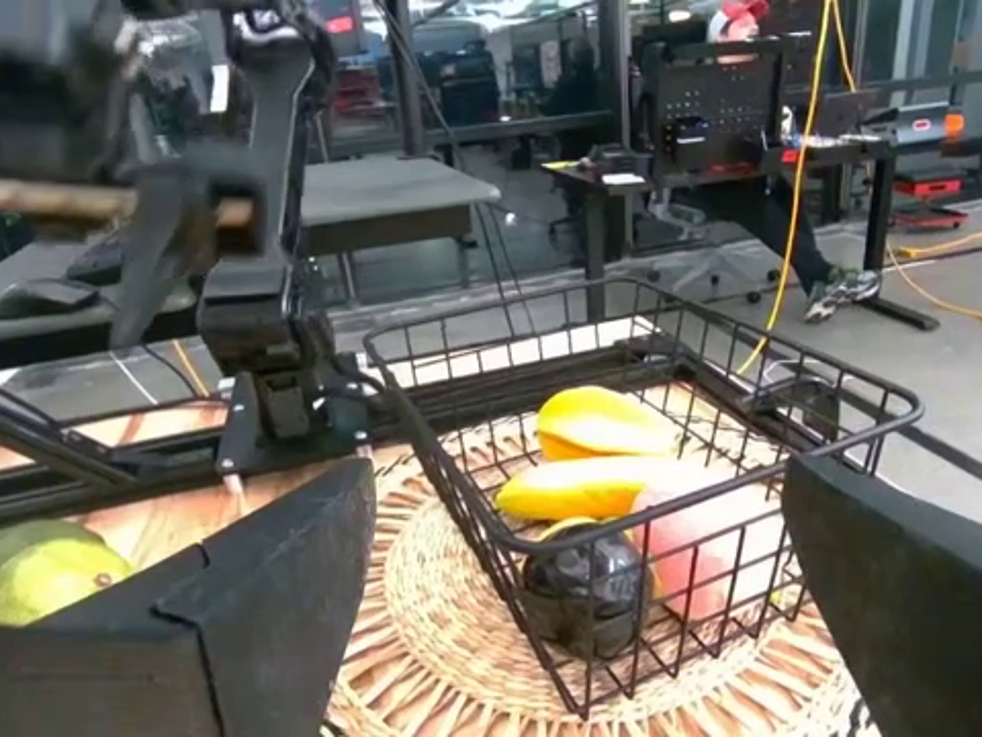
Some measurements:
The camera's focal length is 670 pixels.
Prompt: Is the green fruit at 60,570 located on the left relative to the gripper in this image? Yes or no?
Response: yes

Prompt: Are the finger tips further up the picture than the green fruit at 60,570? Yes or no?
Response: yes

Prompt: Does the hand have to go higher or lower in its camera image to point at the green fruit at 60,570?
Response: down

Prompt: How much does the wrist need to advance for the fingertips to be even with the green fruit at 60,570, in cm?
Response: 19.2 cm

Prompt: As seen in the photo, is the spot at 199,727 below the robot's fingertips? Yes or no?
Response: yes

